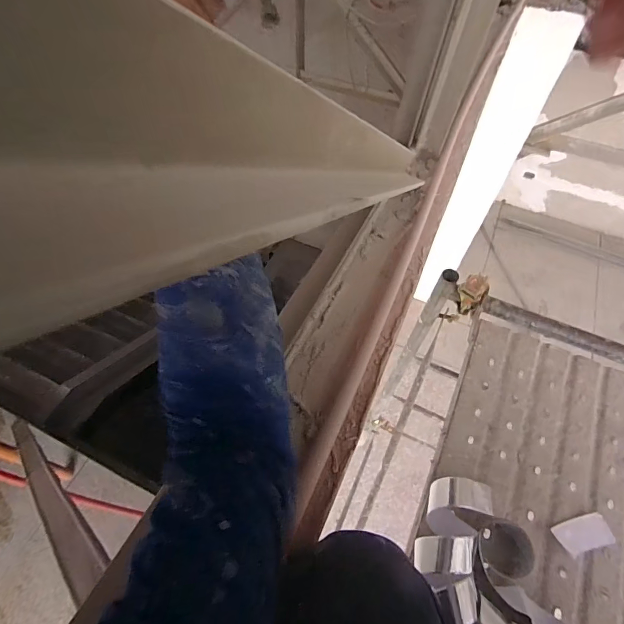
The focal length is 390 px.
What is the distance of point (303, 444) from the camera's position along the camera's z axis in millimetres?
451

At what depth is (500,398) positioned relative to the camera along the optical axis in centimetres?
79.6

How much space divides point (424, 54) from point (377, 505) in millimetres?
2216

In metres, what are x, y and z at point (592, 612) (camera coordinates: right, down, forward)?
(0.440, 0.473, 0.618)

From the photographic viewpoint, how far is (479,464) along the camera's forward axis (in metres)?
0.72

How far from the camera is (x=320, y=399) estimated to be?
19.57 inches

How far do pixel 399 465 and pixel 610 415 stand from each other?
167.4 cm

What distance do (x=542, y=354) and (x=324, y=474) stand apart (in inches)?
25.89

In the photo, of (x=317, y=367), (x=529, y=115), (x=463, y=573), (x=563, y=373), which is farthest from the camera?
(x=529, y=115)

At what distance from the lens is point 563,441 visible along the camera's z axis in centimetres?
75.9

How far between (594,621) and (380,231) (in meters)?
0.71

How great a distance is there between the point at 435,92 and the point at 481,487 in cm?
72.7

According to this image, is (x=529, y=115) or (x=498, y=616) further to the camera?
(x=529, y=115)

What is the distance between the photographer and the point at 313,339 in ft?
1.78

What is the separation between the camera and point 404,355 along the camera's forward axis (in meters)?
1.30

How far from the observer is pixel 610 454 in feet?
2.45

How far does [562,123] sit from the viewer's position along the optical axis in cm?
194.8

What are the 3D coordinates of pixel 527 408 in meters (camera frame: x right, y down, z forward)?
(0.438, 0.196, 0.793)

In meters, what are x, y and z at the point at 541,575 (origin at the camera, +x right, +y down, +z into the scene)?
(0.376, 0.431, 0.640)

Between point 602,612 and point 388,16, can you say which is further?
point 388,16

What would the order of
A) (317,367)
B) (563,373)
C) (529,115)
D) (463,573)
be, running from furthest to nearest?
(529,115), (563,373), (463,573), (317,367)

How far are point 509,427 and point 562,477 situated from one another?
0.12 m

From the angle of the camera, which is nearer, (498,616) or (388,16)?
(498,616)
